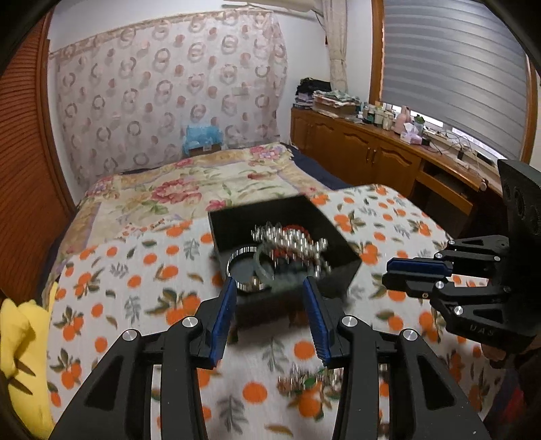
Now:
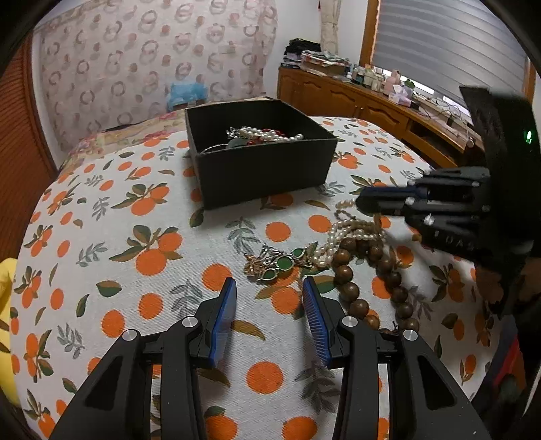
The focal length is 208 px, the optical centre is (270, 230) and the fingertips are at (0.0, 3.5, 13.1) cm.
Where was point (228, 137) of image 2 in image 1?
[253, 239]
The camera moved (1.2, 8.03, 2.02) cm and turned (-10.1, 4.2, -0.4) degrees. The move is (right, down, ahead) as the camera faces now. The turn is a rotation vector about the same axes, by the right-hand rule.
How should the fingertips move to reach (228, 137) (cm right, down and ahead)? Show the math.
Match in image 1: (253, 239)
Lens distortion: too large to triangulate
Depth by eye ≈ 23.6 cm
Right of the camera ≈ -5.1 cm
Down from the camera ≈ -11.5 cm
Offset = (right, down, depth) - fingertips = (-5.1, -11.5, 23.6) - (0.0, 3.5, 13.1) = (-5.1, -15.0, 10.5) cm
Would the fingertips close on that exact spot? no
